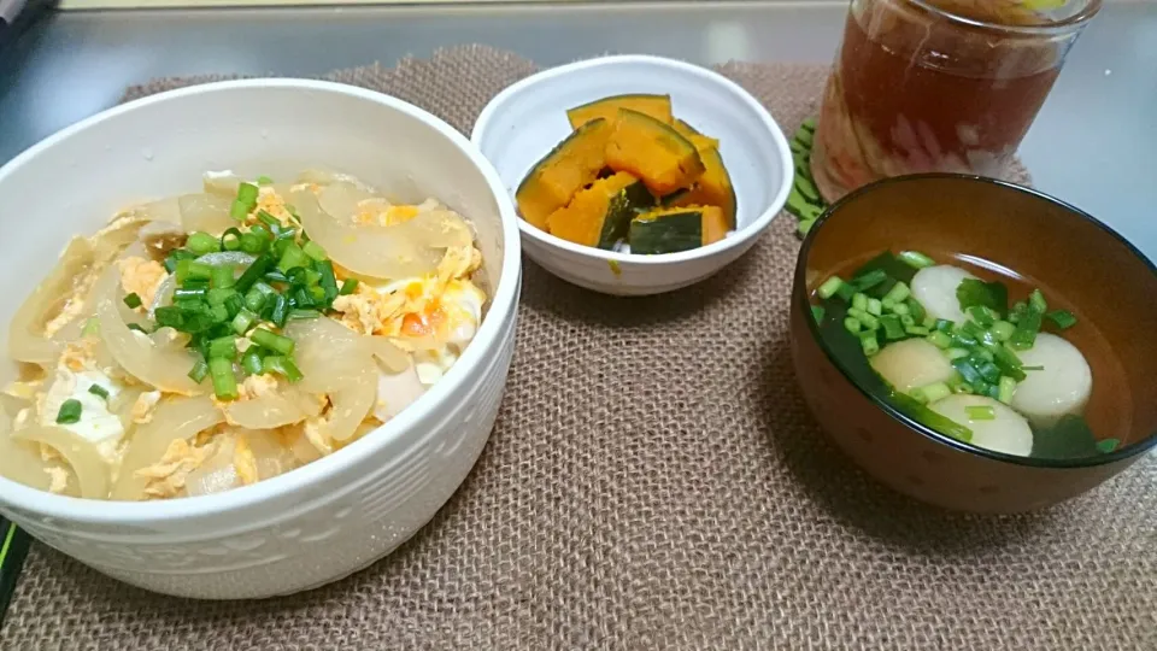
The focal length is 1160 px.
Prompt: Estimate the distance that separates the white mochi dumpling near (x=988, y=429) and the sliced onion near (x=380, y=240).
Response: around 0.182 m

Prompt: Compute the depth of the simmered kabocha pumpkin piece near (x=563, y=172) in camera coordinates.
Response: around 0.398 m

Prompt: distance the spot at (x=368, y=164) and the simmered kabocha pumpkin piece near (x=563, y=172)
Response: around 0.070 m

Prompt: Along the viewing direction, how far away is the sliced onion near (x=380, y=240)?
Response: around 0.333 m

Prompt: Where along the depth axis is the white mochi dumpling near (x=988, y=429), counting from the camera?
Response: around 0.328 m

